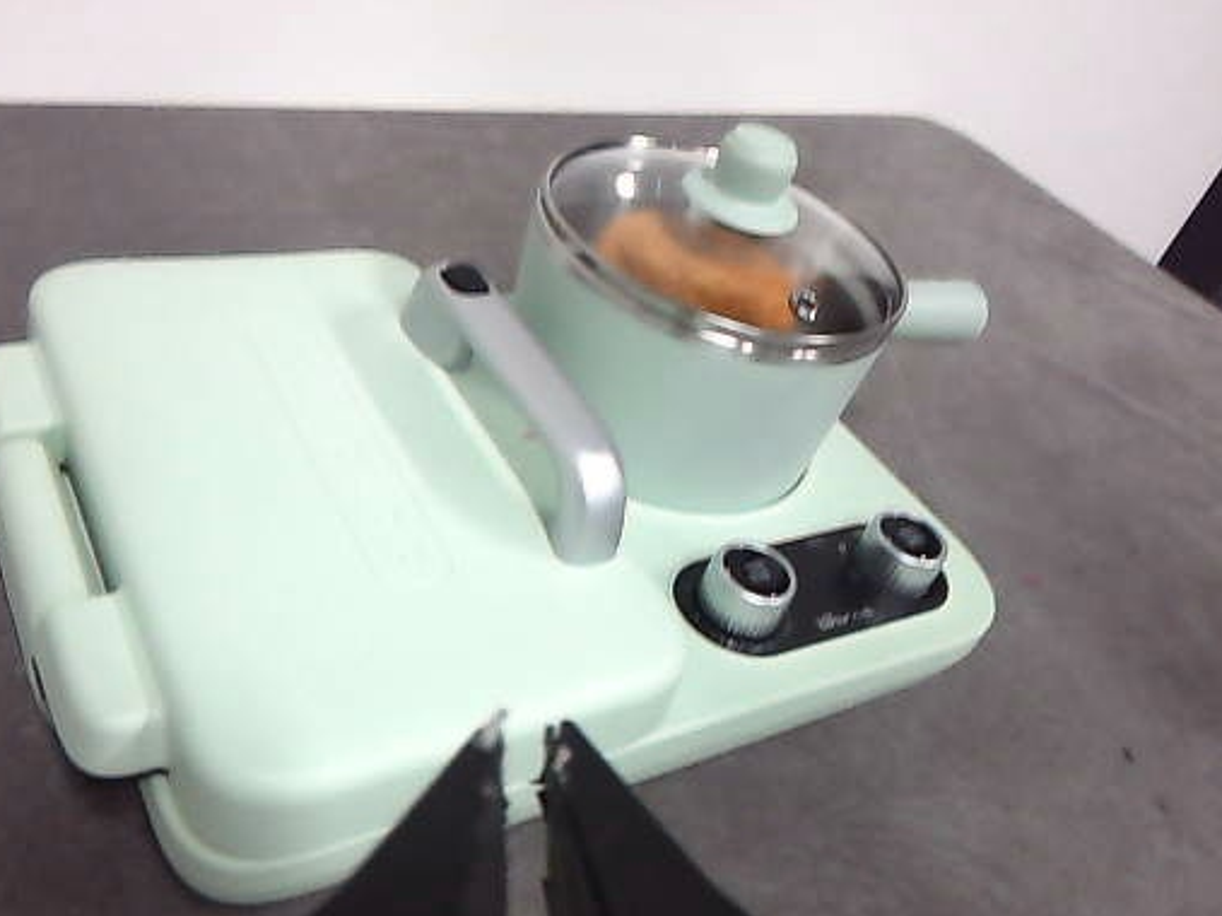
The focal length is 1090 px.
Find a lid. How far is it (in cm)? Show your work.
Position in the image: (705, 237)
Opposite edges: (552, 170), (903, 292)
Apparent size = sqrt((903 - 552)**2 + (292 - 170)**2) = 372 px
Physical size ~ 15.4 cm
Depth = focal length * physical size / apparent size = 1090 * 15.4 / 372 = 45.1 cm
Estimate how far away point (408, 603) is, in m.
0.339
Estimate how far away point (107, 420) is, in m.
0.367
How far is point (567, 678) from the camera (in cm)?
33.2
